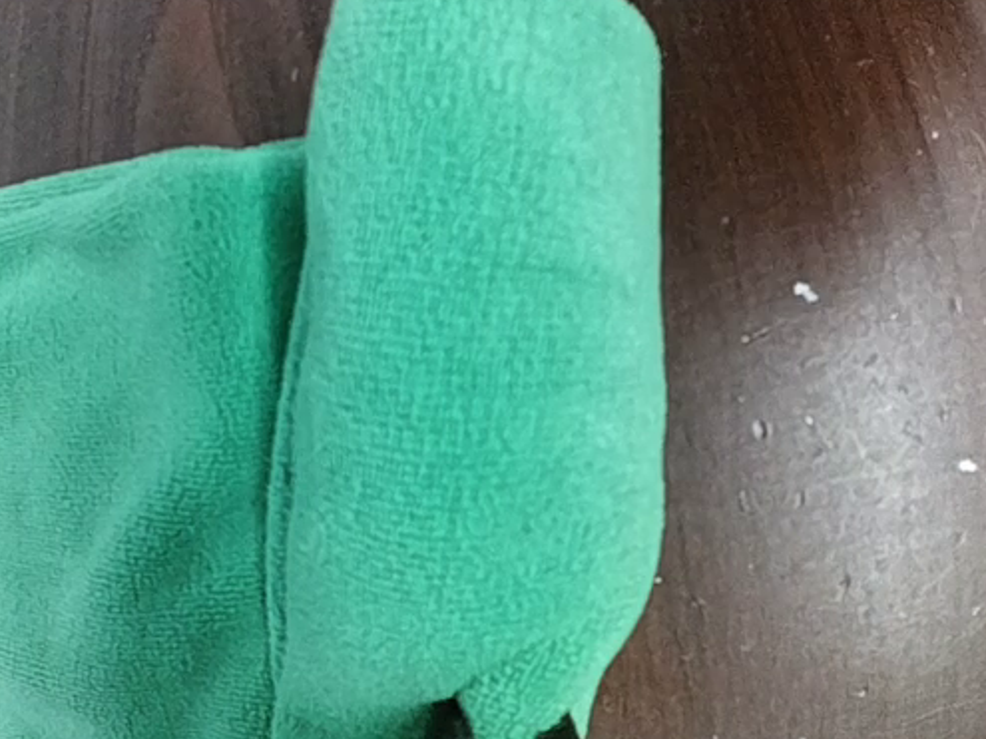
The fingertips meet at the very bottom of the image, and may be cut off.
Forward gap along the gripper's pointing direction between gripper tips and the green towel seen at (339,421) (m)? 0.007
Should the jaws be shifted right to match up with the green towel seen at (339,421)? no
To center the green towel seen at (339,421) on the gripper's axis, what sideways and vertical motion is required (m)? 0.020 to the left, 0.048 up
